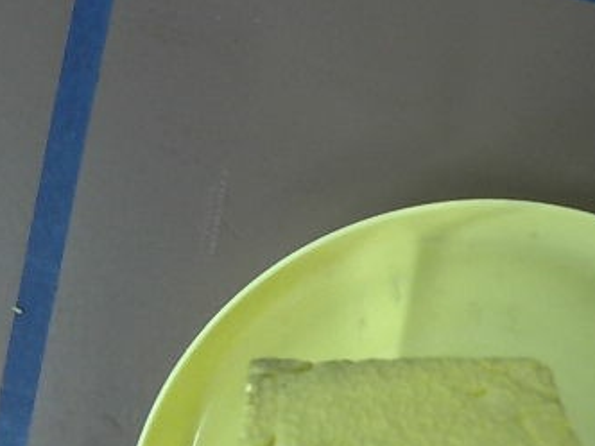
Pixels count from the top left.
What's the z-distance of the spot at (0,350) from the camera?
A: 10.7 centimetres
B: 4.9 centimetres
C: 23.4 centimetres
D: 2.2 centimetres
C

In three-dimensional space, how far apart are the spot at (33,206) and the spot at (300,94)?
A: 7.9 centimetres
B: 13.8 centimetres
A

What depth would a depth sensor at the camera report for the spot at (33,206)?
A: 7.2 centimetres
B: 12.9 centimetres
C: 23.0 centimetres
D: 41.0 centimetres
C

12 centimetres: is the spot at (167,255) farther than that from the camera?
A: Yes
B: No
A

Could you estimate how far the spot at (396,42) is from the camera?
A: 21.9 centimetres
B: 77.0 centimetres
C: 144.3 centimetres
D: 41.1 centimetres
A

What's the camera depth reading for the spot at (572,149)?
A: 30.5 centimetres
B: 21.8 centimetres
B

Distance of the spot at (58,67) from the lens?
A: 6.5 centimetres
B: 3.5 centimetres
C: 12.1 centimetres
D: 22.6 centimetres
D

